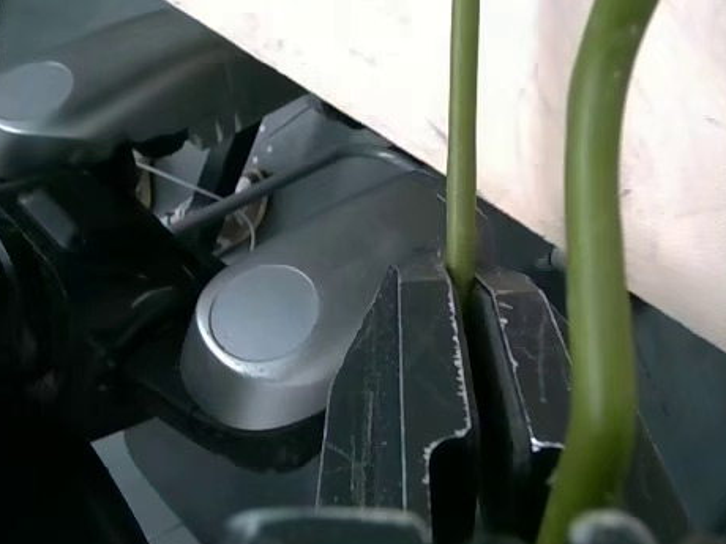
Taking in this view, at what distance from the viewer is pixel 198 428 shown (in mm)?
313

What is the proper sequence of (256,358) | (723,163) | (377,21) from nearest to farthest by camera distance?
(723,163) < (377,21) < (256,358)

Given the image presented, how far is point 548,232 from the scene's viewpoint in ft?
0.378

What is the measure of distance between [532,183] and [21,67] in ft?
1.295

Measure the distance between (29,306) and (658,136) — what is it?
0.980 ft

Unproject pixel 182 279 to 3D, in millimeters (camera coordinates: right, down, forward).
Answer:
(-95, 4, 335)

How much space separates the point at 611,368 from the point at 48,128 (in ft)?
1.292

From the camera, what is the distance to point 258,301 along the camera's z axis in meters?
0.313

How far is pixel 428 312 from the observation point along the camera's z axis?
0.072 m

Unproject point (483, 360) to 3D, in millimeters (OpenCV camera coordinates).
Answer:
(14, 10, 72)

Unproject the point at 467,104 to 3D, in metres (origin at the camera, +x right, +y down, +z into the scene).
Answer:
(0.017, -0.027, 0.098)

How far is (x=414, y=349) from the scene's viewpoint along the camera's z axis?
6.7 centimetres

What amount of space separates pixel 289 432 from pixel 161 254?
120 millimetres

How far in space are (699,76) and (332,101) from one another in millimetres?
76

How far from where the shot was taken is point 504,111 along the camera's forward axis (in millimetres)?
117

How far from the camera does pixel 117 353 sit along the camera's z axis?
0.319 m

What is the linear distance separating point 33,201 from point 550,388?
333mm

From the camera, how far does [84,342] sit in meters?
0.315

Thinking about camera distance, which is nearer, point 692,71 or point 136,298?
point 692,71

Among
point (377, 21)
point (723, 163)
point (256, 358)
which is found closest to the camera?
point (723, 163)

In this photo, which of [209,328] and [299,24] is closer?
[299,24]

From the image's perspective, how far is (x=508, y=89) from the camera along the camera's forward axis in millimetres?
115

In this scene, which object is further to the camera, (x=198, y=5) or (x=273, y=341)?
(x=273, y=341)
